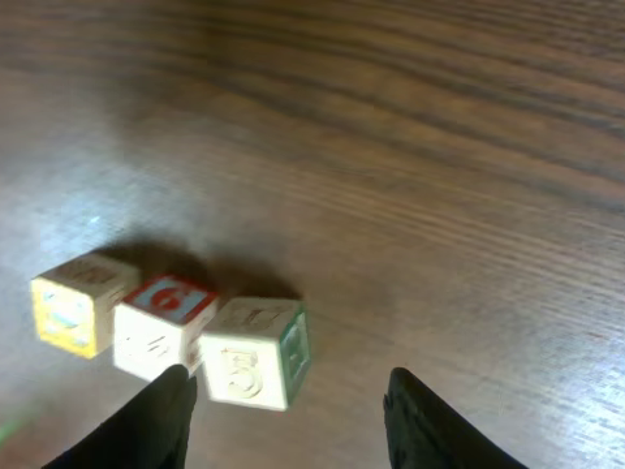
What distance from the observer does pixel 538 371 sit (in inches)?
5.84

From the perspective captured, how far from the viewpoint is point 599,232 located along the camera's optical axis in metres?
0.130

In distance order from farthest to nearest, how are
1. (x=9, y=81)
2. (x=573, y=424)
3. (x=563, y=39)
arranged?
(x=9, y=81)
(x=573, y=424)
(x=563, y=39)

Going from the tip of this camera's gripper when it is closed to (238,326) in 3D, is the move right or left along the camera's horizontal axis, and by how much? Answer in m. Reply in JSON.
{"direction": "left", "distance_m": 0.020}

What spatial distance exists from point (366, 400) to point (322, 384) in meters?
0.019

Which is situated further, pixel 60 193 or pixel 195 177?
pixel 60 193

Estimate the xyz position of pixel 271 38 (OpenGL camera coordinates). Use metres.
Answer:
(-0.014, 0.065, -0.138)

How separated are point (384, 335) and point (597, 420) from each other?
2.94 inches

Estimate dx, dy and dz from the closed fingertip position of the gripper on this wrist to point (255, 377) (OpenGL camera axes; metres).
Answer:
(-0.014, -0.015, -0.051)

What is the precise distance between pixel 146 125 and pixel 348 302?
104 millimetres

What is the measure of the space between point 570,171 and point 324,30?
0.279 ft

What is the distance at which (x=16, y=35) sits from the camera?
165 millimetres

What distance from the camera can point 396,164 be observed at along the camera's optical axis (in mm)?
140

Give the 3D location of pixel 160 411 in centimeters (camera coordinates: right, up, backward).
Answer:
(-2.7, -3.1, -7.2)

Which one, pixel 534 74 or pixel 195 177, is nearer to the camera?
pixel 534 74

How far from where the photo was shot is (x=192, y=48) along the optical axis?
0.147 m

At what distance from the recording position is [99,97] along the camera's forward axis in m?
0.163

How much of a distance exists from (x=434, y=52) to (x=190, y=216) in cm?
10.6

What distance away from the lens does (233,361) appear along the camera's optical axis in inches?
5.73

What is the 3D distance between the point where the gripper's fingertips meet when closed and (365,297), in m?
0.069

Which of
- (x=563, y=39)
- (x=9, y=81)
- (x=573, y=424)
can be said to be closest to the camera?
(x=563, y=39)

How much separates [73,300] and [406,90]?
145 millimetres

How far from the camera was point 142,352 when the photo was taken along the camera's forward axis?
0.520ft

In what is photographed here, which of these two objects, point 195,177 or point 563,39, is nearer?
point 563,39

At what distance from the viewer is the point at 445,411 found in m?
0.073

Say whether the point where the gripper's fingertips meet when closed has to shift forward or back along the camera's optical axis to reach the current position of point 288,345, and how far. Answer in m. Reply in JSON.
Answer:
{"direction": "forward", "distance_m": 0.053}

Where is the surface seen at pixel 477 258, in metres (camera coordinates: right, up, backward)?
(0.054, -0.008, -0.142)
